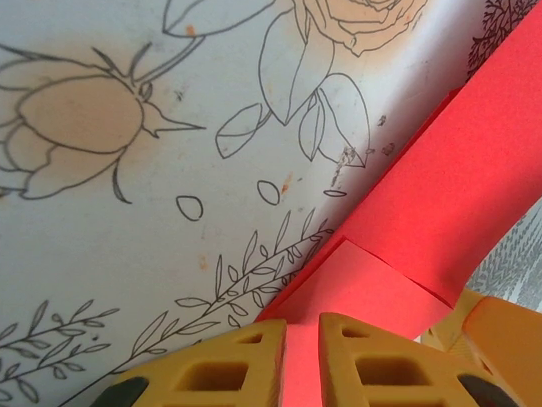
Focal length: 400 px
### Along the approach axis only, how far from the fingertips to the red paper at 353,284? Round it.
In the pointing direction, the distance still to close between the jaws and the red paper at 353,284 is 0.01 m.

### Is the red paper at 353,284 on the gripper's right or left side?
With the gripper as reference, the red paper at 353,284 sits to the right.

